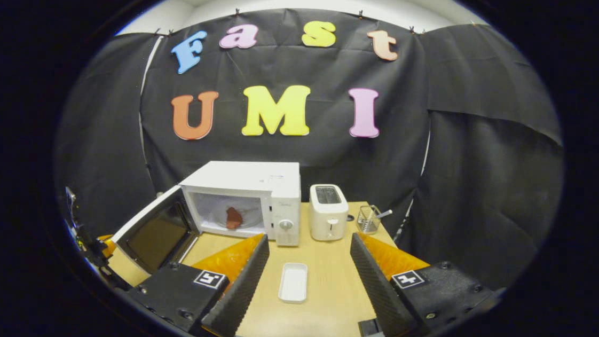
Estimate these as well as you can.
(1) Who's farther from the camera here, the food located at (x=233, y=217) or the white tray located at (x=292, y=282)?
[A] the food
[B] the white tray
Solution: A
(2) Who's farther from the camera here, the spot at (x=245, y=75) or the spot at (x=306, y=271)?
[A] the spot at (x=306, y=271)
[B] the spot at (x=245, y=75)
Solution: B
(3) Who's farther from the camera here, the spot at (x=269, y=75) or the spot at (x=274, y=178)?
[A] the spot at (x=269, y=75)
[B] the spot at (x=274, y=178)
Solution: A
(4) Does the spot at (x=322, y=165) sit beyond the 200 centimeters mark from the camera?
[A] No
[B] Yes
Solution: A
